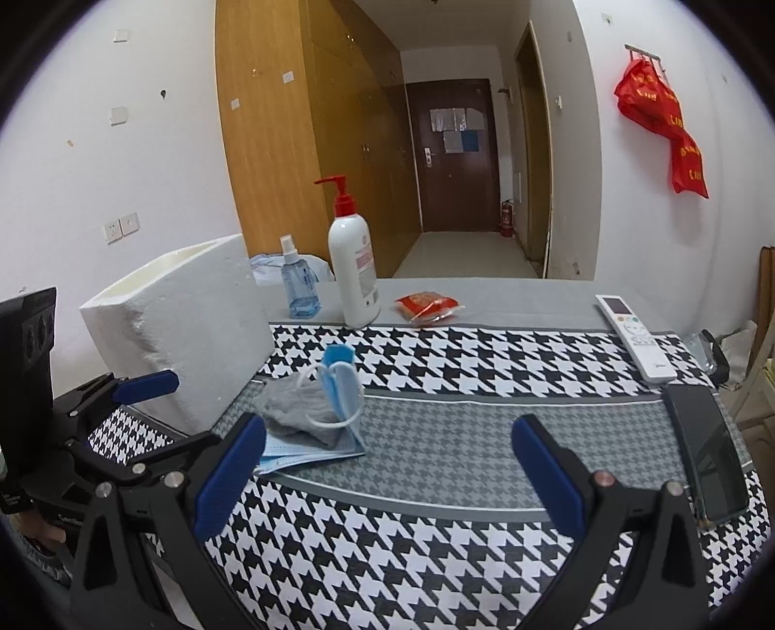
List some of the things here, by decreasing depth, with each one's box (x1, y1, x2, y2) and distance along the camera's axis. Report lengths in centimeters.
- red fire extinguisher: [500, 200, 514, 237], 326.4 cm
- brown door: [407, 79, 500, 232], 295.4 cm
- blue spray bottle: [281, 235, 321, 319], 43.9 cm
- red snack package: [396, 292, 465, 326], 37.6 cm
- white pump bottle: [316, 175, 380, 329], 34.6 cm
- white foam box: [80, 235, 274, 435], 24.4 cm
- gray cloth: [253, 373, 343, 448], 23.6 cm
- blue face mask: [297, 345, 365, 429], 18.6 cm

